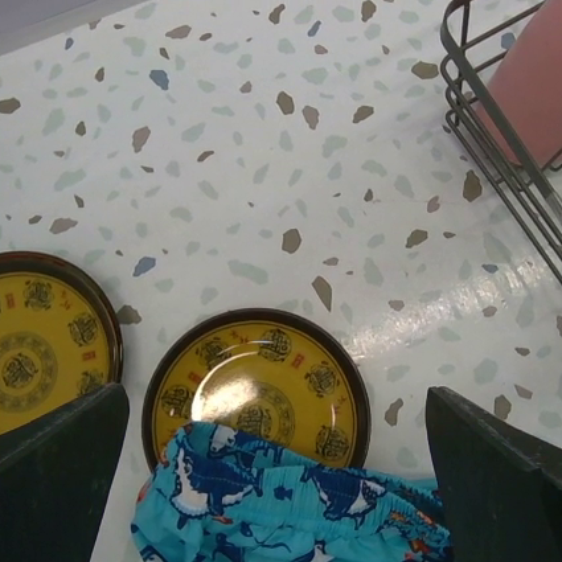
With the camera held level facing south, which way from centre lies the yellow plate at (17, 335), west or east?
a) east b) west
a

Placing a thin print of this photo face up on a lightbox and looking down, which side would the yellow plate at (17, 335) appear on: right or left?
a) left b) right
a

